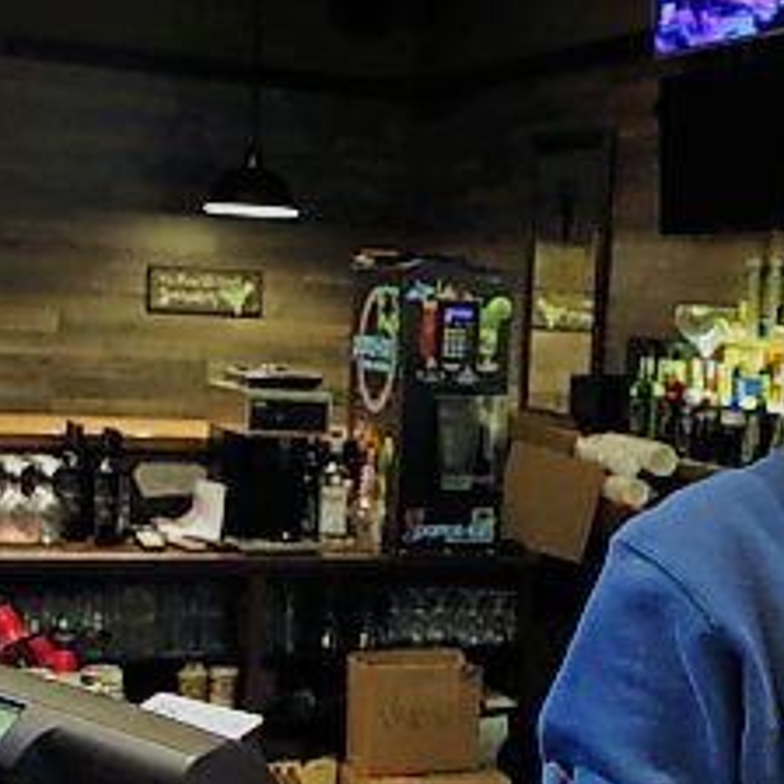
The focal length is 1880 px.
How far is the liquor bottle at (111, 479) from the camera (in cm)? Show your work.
Endpoints: (110, 427), (110, 546)
Physical size ~ 35.1 cm
Size in the image = 546 - 427 = 119 px
Depth = focal length * physical size / size in the image = 1880 * 35.1 / 119 = 554.5 cm
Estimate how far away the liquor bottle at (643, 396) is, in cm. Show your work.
Endpoints: (644, 355), (646, 436)
Physical size ~ 29.1 cm
Size in the image = sqrt((646 - 644)**2 + (436 - 355)**2) = 81 px
Depth = focal length * physical size / size in the image = 1880 * 29.1 / 81 = 675.4 cm
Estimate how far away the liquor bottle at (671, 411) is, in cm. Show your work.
Endpoints: (677, 370), (668, 445)
Physical size ~ 26.0 cm
Size in the image = sqrt((677 - 668)**2 + (445 - 370)**2) = 76 px
Depth = focal length * physical size / size in the image = 1880 * 26.0 / 76 = 643.2 cm
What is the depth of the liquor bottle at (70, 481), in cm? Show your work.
Endpoints: (68, 420), (75, 542)
Physical size ~ 36.6 cm
Size in the image = sqrt((75 - 68)**2 + (542 - 420)**2) = 122 px
Depth = focal length * physical size / size in the image = 1880 * 36.6 / 122 = 564.0 cm
